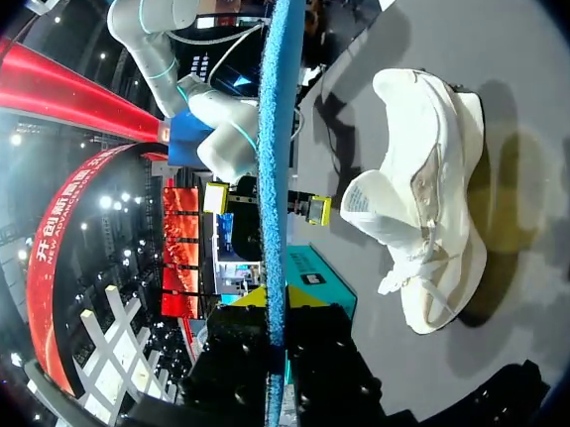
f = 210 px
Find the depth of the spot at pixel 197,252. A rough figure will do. 719 cm
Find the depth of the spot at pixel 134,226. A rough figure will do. 564 cm
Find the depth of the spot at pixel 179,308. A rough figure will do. 683 cm
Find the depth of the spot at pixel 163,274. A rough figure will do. 685 cm
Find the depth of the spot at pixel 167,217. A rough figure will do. 683 cm
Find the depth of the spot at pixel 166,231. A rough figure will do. 686 cm
